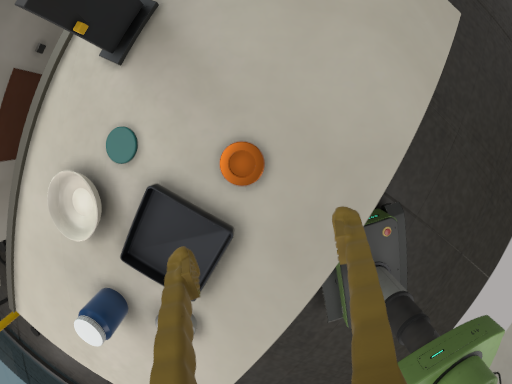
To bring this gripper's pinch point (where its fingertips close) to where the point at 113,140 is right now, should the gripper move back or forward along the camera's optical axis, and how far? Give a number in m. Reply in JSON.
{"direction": "forward", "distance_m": 0.261}

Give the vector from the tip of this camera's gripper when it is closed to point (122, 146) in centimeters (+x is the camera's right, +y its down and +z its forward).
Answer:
(-26.4, -12.4, 26.3)

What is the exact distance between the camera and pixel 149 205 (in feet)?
1.506

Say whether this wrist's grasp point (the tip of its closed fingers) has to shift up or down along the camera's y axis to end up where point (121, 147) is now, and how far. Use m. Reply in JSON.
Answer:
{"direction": "up", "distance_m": 0.122}

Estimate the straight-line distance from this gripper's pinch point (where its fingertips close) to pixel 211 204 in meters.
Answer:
0.305

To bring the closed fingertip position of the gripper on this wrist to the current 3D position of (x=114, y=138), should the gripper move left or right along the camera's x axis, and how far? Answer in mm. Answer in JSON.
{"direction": "left", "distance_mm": 282}

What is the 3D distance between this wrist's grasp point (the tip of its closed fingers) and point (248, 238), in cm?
31.0

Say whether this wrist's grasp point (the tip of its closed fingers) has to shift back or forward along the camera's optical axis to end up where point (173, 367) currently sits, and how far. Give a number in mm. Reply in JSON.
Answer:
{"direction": "back", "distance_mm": 106}

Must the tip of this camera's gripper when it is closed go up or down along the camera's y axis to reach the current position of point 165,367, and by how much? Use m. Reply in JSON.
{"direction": "down", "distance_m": 0.021}

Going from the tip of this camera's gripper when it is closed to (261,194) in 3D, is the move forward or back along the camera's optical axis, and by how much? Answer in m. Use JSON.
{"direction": "forward", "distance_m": 0.288}

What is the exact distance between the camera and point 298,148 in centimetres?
44.1

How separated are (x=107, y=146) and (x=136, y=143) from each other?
0.068 m

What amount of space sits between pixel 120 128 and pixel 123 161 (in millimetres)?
65

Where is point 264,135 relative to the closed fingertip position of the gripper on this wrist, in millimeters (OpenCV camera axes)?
(10, -136, 267)

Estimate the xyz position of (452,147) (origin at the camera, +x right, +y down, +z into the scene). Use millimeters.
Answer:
(1206, -273, 1192)

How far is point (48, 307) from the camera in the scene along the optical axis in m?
0.530

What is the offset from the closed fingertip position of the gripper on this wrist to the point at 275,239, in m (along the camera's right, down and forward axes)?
(0.032, 0.055, 0.305)

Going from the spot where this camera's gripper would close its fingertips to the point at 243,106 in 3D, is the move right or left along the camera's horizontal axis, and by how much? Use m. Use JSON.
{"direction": "left", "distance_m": 0.028}

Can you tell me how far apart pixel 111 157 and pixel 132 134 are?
0.066 m

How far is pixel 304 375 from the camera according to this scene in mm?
1523
